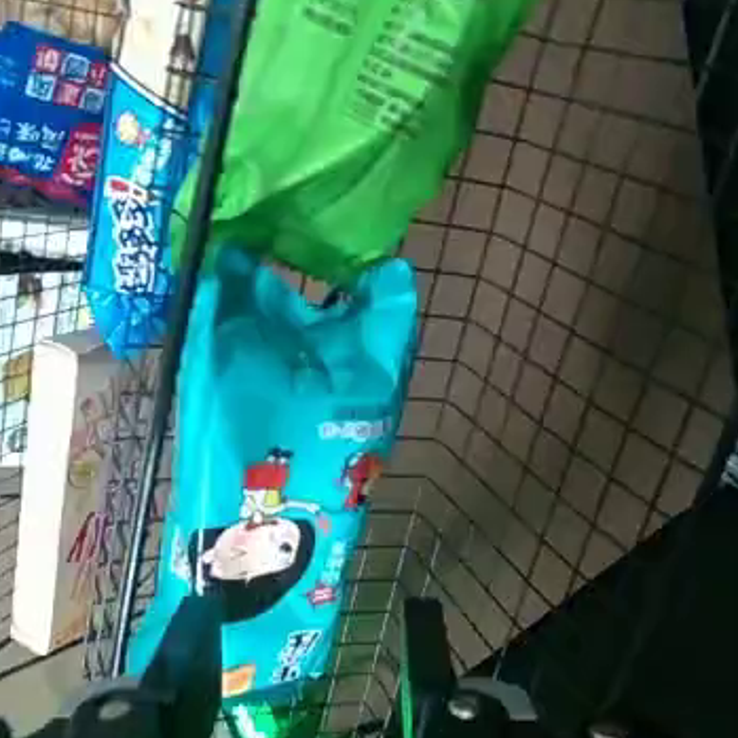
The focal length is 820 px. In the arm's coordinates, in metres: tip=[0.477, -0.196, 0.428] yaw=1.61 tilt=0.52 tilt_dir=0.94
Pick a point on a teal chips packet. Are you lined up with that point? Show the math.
Teal chips packet: pixel (265, 468)
Spot straight below the gripper: (258, 530)
Offset right in the image ~ 0.003 m
Offset up in the image ~ 0.016 m
Image right, in the arm's axes = (cos(yaw), sin(yaw)) = (cos(1.61), sin(1.61)) = (-0.039, 0.999)
Image up, in the arm's axes = (-sin(yaw), cos(yaw)) = (-0.999, -0.039)
Move = offset right * image right + offset up * image up = 0.003 * (-0.039, 0.999) + 0.016 * (-0.999, -0.039) = (-0.016, 0.002) m
New position = tip + move = (0.477, -0.196) + (-0.016, 0.002) = (0.461, -0.194) m
Length of the move = sqrt((-0.016)**2 + 0.002**2) = 0.016 m
Lined up (within 0.02 m)? 0.016 < 0.02, so yes
